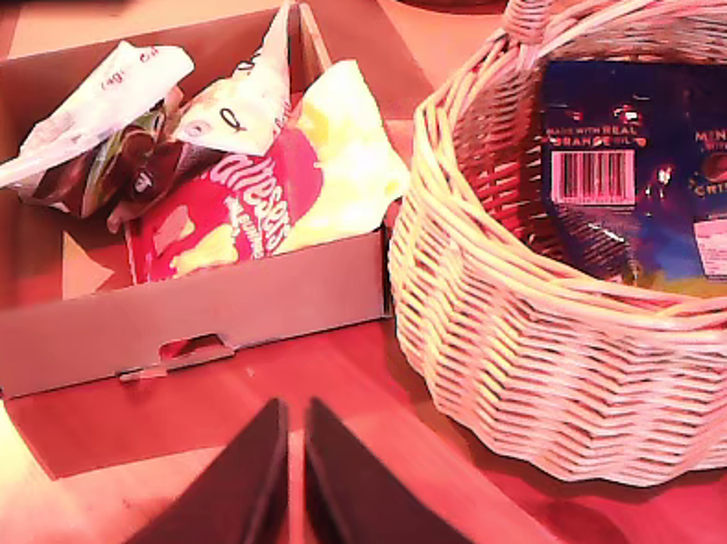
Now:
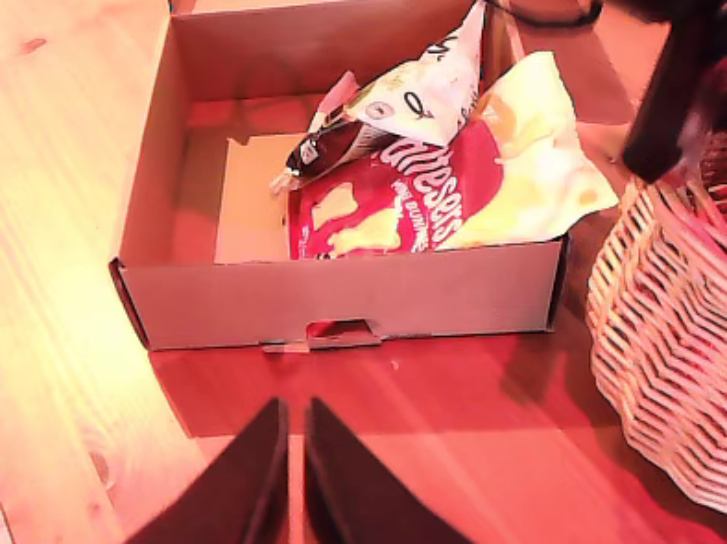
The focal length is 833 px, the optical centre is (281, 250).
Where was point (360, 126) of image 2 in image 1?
[181, 145]
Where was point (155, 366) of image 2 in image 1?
[12, 413]
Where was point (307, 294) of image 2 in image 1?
[157, 317]
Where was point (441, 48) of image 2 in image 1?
[250, 64]
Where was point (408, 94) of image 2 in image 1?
[223, 111]
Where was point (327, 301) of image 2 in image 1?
[177, 321]
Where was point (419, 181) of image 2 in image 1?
[248, 194]
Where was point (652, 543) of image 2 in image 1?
[496, 498]
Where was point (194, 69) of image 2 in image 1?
[22, 111]
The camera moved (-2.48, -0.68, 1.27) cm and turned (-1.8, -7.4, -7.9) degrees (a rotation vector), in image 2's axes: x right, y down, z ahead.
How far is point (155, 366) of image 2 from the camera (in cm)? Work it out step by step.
Same point in image 1: (12, 413)
Lens distortion: small
Corrected for the turn = (12, 413) rotated by (1.8, 7.4, 7.9) degrees = (110, 351)
Shift in x = 110 - 155 = -45 px
Pixels from centre = 110 - 281 = -171 px
Depth = (focal length · move right - pixels from centre · move ahead) / shift = (833 · (-2.48) - (-171) · 1.27) / (-45) = (-2065.84 - (-217.17)) / (-45) = -1848.67 / (-45) = 41.1 cm
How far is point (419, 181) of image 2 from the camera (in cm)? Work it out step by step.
Same point in image 1: (248, 194)
Lens distortion: small
Corrected for the turn = (248, 194) rotated by (1.8, 7.4, 7.9) degrees = (365, 171)
Shift in x = 365 - 419 = -54 px
Pixels from centre = 365 - 281 = 84 px
Depth = (focal length · move right - pixels from centre · move ahead) / shift = (833 · (-2.48) - 84 · 1.27) / (-54) = (-2065.84 - 106.68) / (-54) = -2172.52 / (-54) = 40.2 cm
